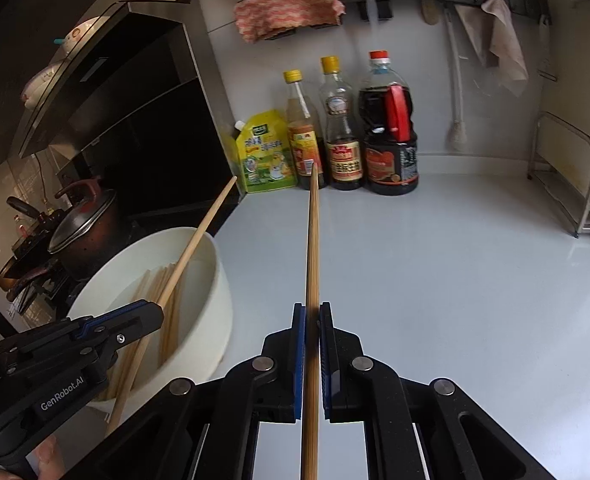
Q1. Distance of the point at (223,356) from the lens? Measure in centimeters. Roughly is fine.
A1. About 27 cm.

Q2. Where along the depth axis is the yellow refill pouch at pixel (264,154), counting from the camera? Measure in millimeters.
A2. 554 mm, roughly.

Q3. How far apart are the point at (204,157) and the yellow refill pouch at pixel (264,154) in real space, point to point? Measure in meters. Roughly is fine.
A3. Close to 0.13 m.

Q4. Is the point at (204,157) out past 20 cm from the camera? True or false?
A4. True

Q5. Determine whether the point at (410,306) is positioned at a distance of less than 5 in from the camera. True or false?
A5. False

